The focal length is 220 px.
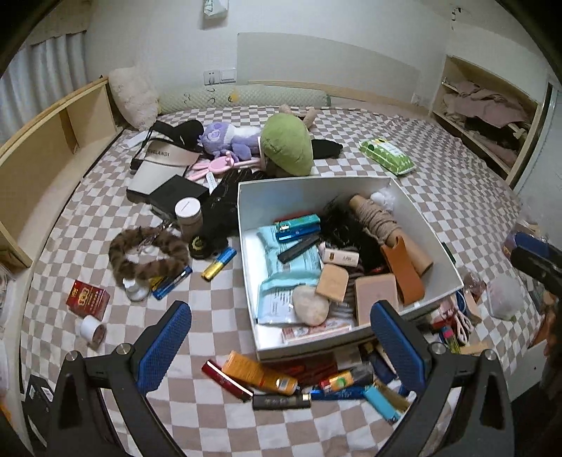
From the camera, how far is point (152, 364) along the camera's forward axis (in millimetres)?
64

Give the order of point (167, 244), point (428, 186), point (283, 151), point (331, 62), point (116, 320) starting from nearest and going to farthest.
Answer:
point (116, 320), point (167, 244), point (283, 151), point (428, 186), point (331, 62)

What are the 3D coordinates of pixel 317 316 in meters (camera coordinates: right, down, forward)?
(0.052, 0.101, 0.276)

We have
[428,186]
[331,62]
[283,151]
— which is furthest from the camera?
[331,62]

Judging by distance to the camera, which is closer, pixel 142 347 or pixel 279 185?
pixel 142 347

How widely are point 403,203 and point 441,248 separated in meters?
0.121

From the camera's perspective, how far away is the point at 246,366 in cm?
25.8

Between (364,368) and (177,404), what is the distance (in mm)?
272

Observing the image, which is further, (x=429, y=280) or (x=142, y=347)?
(x=429, y=280)

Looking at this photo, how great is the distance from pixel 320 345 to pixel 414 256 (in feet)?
0.684

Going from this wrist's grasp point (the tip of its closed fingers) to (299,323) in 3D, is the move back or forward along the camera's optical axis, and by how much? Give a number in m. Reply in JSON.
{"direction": "forward", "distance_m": 0.173}

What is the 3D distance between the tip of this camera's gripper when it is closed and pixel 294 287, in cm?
20.6

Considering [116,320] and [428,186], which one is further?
[428,186]

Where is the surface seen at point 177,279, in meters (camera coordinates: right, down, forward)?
(-0.178, 0.068, 0.347)

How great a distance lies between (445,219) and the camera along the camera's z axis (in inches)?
19.51

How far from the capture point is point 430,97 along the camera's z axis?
40.66 inches

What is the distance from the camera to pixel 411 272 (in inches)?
11.28

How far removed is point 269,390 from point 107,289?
1.087 ft

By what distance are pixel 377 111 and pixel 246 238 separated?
1128 millimetres

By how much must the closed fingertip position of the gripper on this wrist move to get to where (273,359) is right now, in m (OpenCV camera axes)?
(-0.006, 0.114, 0.111)

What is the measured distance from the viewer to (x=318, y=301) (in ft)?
0.941

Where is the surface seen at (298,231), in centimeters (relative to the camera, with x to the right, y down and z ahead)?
(3.5, -1.7, 38.2)

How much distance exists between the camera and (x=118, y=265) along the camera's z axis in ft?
0.937

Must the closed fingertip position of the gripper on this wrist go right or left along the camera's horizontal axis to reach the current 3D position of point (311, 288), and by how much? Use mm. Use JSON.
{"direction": "right", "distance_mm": 46}

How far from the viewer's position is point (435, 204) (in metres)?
0.534

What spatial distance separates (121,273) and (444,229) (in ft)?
2.458

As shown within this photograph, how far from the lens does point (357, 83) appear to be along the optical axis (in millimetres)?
991
